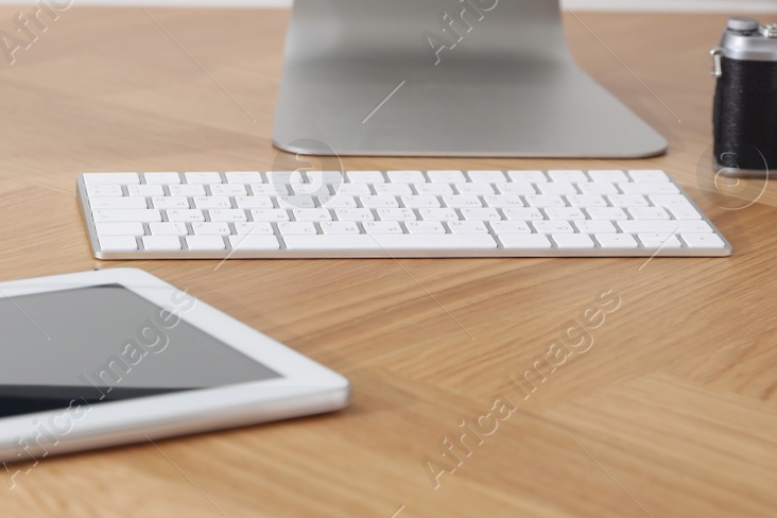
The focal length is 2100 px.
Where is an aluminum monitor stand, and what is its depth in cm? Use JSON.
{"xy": [446, 78], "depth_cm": 108.2}
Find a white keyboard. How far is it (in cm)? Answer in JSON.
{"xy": [395, 211], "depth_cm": 87.8}
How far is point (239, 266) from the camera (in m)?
0.83
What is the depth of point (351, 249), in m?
0.85
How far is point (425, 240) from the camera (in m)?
0.85
